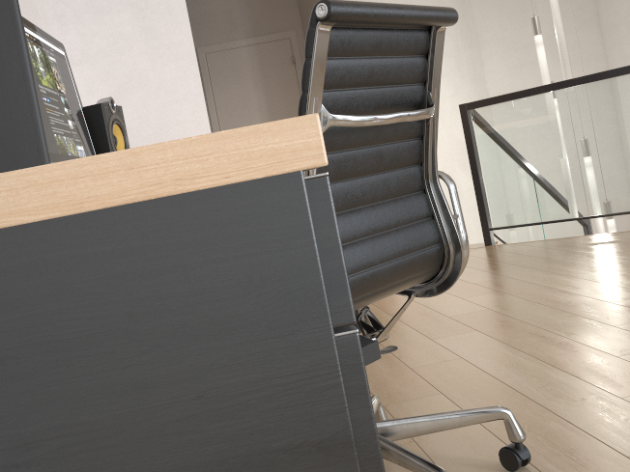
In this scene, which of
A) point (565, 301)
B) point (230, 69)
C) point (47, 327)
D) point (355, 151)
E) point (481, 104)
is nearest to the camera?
point (47, 327)

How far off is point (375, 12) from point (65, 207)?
101 cm

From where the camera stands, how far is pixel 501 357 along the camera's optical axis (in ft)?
9.48

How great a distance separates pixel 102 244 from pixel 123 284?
34 mm

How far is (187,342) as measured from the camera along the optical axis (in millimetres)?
659

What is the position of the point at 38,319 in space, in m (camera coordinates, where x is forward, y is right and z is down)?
(0.64, -0.21, 0.06)

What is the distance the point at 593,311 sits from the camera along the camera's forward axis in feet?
11.0

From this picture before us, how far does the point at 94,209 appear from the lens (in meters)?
0.64

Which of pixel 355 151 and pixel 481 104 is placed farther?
pixel 481 104

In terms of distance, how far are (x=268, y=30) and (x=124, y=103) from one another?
4841 millimetres

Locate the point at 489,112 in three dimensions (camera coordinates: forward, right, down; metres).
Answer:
(5.93, 1.18, -0.84)

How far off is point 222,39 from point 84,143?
5.76 meters

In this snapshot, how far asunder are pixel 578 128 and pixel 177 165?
529 cm

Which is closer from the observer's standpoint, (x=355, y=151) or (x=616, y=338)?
(x=355, y=151)

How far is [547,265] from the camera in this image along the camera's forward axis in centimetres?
468

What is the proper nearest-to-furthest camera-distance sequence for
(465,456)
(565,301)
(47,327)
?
(47,327) < (465,456) < (565,301)

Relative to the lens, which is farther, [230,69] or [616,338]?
[230,69]

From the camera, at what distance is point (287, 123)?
26.0 inches

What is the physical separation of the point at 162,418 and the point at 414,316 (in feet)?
10.9

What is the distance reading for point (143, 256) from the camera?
2.14ft

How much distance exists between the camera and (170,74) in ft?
11.8

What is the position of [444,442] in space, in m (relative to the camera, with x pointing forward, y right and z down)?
(2.15, 0.32, 0.51)

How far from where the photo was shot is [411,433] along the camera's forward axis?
6.04ft
